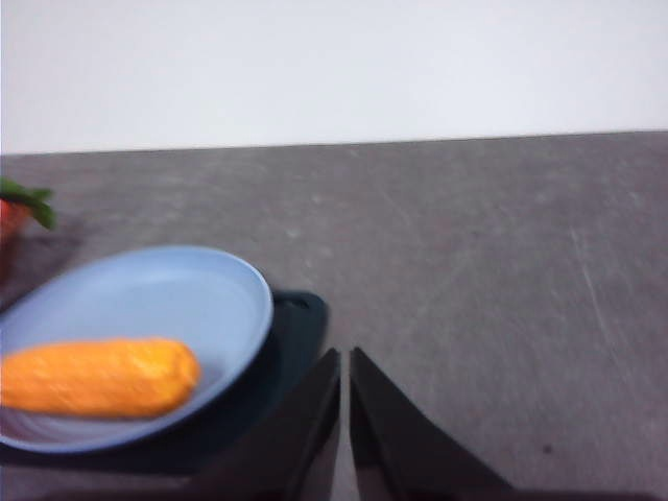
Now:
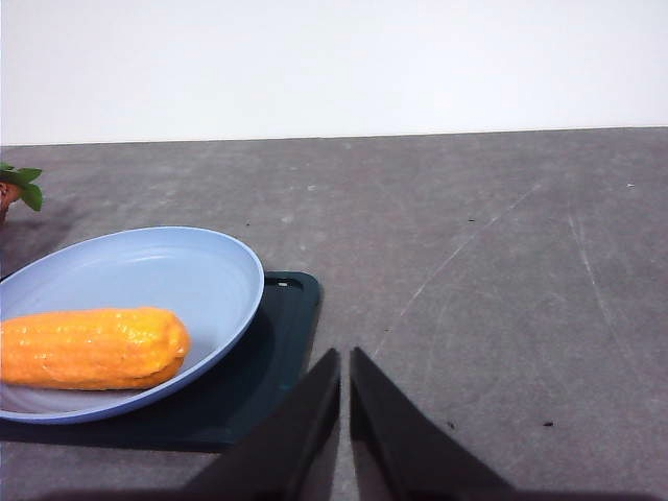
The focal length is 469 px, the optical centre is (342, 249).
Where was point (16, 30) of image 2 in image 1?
[22, 42]
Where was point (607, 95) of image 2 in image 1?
[613, 99]
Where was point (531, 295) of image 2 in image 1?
[533, 315]
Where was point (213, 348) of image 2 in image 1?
[222, 373]
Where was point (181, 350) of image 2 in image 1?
[191, 379]
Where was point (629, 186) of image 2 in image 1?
[633, 196]
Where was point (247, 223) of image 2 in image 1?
[254, 238]
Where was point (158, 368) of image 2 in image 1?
[170, 398]
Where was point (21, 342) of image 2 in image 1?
[37, 374]
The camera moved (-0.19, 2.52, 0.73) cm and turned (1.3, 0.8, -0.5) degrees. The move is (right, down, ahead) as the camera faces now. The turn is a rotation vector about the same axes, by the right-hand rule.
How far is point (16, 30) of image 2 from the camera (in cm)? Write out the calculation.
Match in image 1: (22, 42)
Lens distortion: small
With the camera's turn undone = (22, 42) rotated by (-1.3, -0.8, 0.5) degrees = (17, 50)
Shift in y = 50 − 30 = 20 px
Pixels from centre = 50 − 249 = -199 px
Depth = (focal length × move down − pixels from centre × move ahead) / shift = (469 × 2.52 − (-199) × 0.73) / 20 = (1181.88 − (-145.27)) / 20 = 1327.15 / 20 = 66.4 cm
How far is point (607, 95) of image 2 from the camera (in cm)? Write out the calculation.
Match in image 1: (613, 99)
Lens distortion: small
With the camera's turn undone = (613, 99) rotated by (-1.3, -0.8, 0.5) degrees = (604, 114)
Shift in y = 114 − 95 = 19 px
Pixels from centre = 114 − 249 = -135 px
Depth = (focal length × move down − pixels from centre × move ahead) / shift = (469 × 2.52 − (-135) × 0.73) / 19 = (1181.88 − (-98.55)) / 19 = 1280.43 / 19 = 67.4 cm
